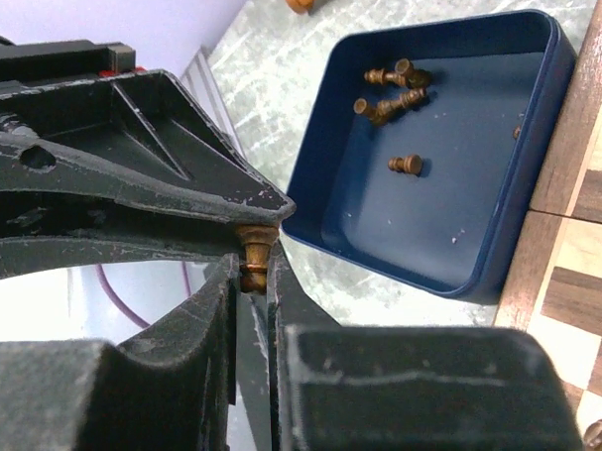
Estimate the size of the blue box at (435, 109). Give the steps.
Real size ≈ 19.7 cm
Edge pixels: (382, 273), (465, 19)
Size in the image = √((465 - 382)² + (273 - 19)²) = 267 px
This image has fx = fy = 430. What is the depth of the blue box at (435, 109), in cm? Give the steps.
Depth = focal length × real size / size in the image = 430 × 19.7 / 267 = 31.7 cm
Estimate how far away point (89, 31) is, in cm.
62.2
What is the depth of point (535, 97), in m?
0.246
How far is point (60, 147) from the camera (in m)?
0.128
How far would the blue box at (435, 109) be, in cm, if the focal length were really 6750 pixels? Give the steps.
Depth = focal length × real size / size in the image = 6750 × 19.7 / 267 = 498.0 cm
